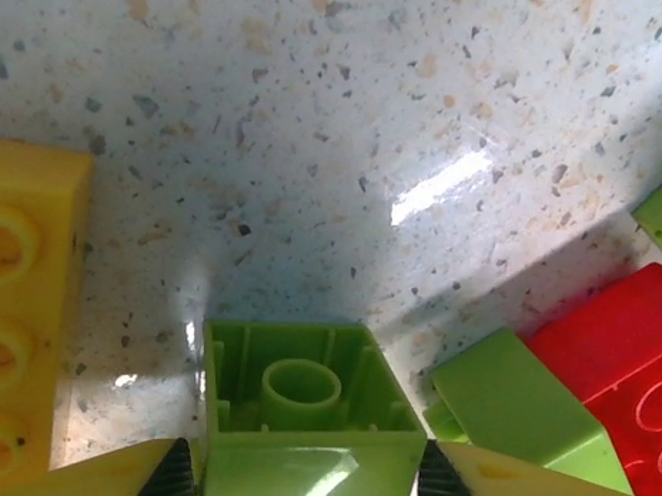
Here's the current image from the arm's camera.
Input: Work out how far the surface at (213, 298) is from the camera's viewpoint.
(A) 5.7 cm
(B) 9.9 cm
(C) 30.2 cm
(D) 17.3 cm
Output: B
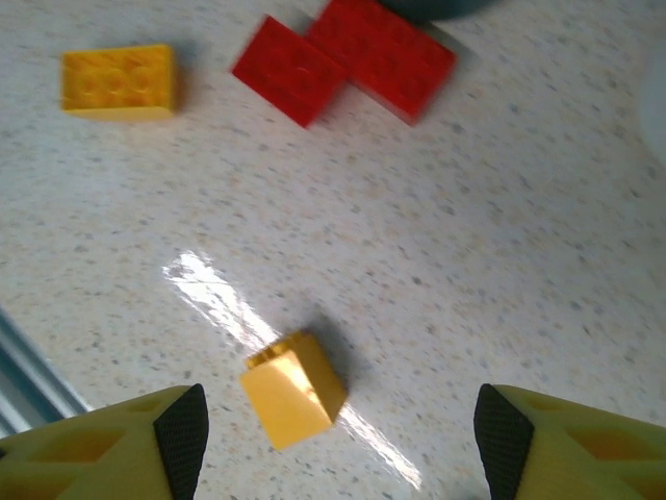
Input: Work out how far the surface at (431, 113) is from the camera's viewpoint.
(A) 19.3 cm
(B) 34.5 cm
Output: A
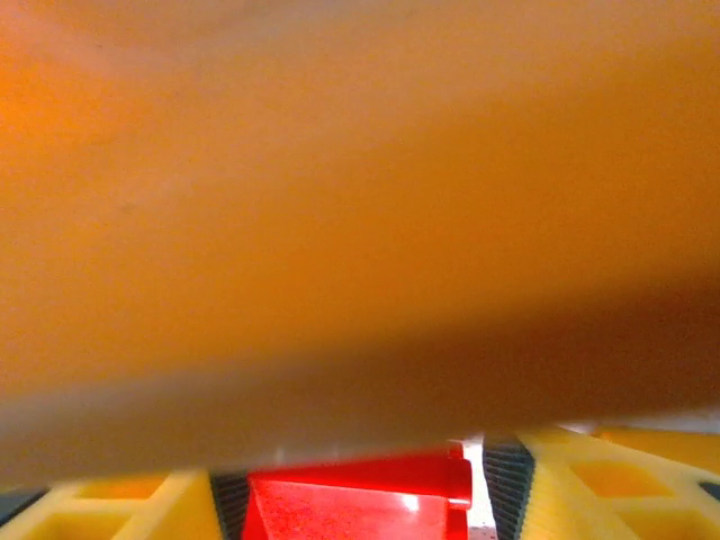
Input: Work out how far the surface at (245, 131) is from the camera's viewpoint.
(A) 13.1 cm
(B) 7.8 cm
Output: B
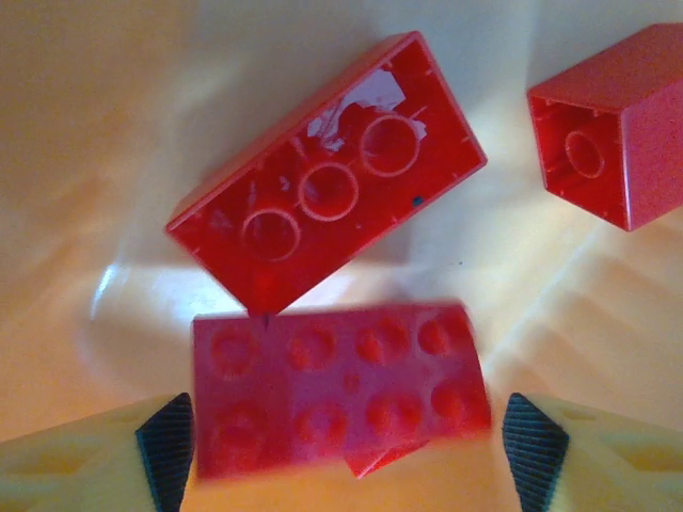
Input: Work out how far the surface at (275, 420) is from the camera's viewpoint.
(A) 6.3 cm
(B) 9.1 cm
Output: B
